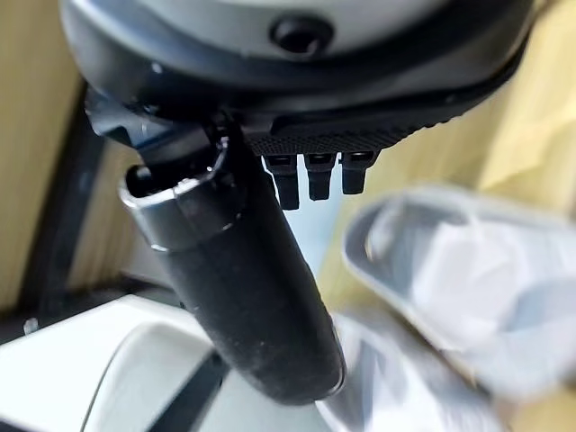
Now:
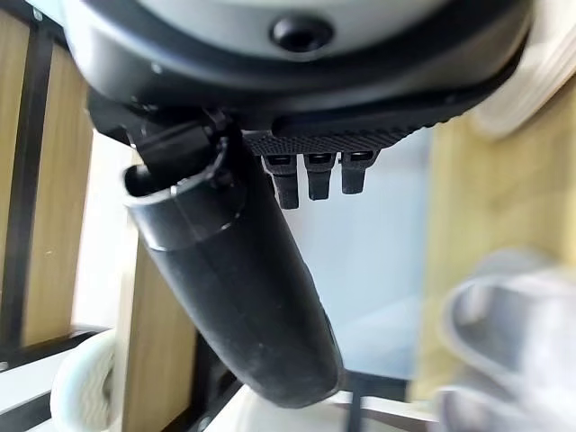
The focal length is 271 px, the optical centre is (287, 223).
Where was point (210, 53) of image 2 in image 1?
on the gripper
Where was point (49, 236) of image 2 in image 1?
out of view
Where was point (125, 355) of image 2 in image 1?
out of view
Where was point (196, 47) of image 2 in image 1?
on the gripper
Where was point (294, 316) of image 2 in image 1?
on the gripper
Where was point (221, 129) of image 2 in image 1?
on the gripper
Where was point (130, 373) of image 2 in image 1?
out of view
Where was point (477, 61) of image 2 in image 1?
on the gripper
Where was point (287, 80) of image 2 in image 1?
on the gripper
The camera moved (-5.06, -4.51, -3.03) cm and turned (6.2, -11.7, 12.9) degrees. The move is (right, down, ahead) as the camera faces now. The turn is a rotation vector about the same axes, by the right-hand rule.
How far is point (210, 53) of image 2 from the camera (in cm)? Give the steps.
Match in image 1: it moves with the camera, so can't triangulate
Estimated depth ≈ 4.1 cm
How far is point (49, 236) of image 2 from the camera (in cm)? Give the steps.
Match in image 1: out of view, so can't triangulate
Estimated depth ≈ 45.8 cm
